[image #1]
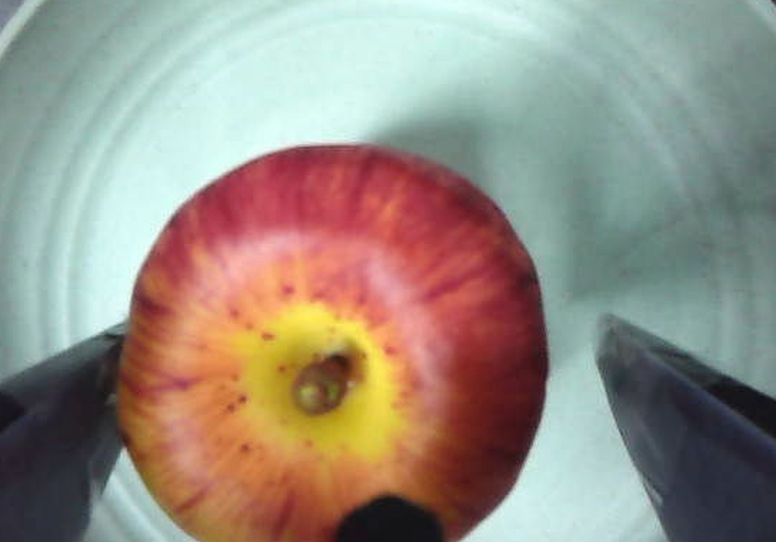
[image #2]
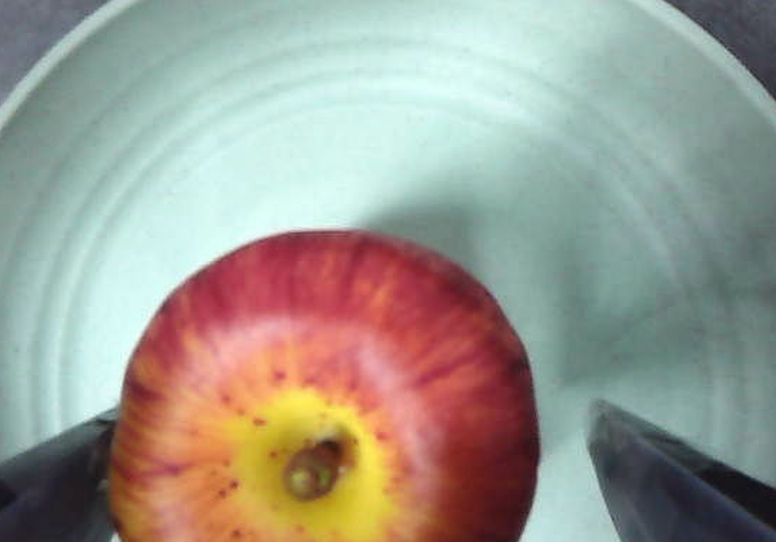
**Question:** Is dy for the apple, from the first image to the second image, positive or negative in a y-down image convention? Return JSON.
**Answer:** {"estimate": "positive"}

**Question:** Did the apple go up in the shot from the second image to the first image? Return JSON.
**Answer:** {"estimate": "yes"}

